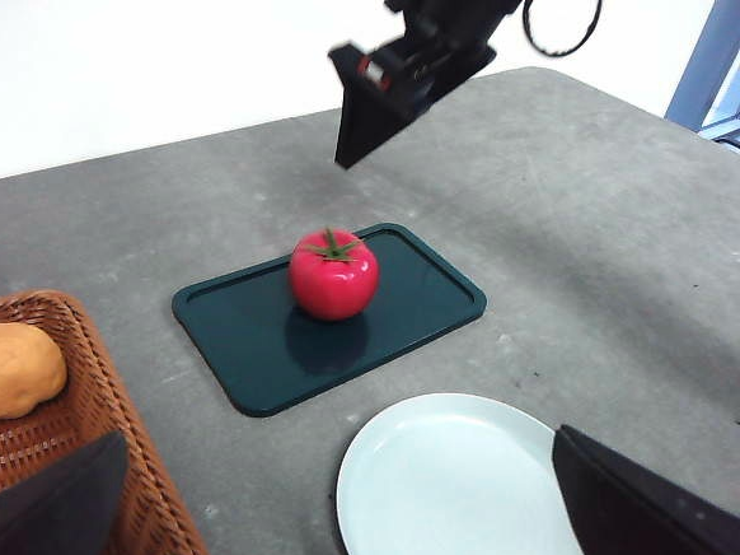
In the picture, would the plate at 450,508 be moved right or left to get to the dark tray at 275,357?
left

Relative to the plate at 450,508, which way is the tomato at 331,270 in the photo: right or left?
left

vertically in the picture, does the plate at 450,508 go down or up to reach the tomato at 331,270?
up

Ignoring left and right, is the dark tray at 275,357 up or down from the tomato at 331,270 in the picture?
down

